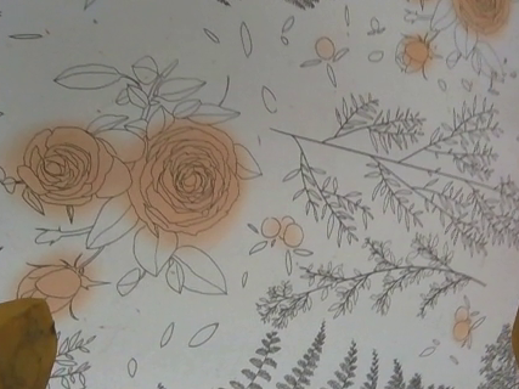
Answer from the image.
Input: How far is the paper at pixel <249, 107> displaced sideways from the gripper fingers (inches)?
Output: left: 0.5
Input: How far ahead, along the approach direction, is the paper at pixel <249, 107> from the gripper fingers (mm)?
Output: 103
